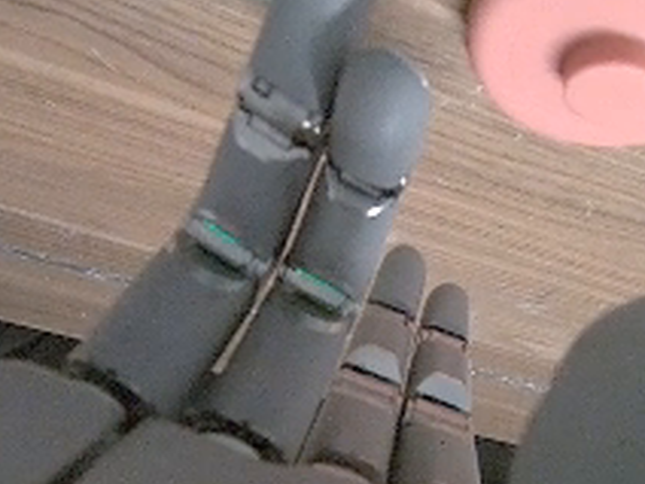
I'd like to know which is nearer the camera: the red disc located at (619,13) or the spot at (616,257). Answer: the red disc located at (619,13)
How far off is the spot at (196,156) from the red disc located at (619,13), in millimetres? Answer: roughly 209 millimeters
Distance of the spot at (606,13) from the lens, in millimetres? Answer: roughly 170 millimeters
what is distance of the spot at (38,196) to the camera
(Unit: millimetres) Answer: roughly 414 millimeters
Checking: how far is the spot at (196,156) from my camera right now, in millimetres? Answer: roughly 330 millimeters
